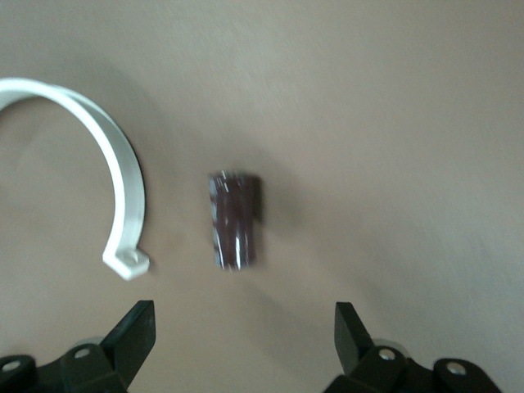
If x-coordinates increased from the right edge toward the left edge, would the dark maroon cylindrical capacitor have a lower x-coordinate than the white C-shaped clip? yes
If this photo were rotated 360 degrees, which side would the white C-shaped clip be on, right or left? left
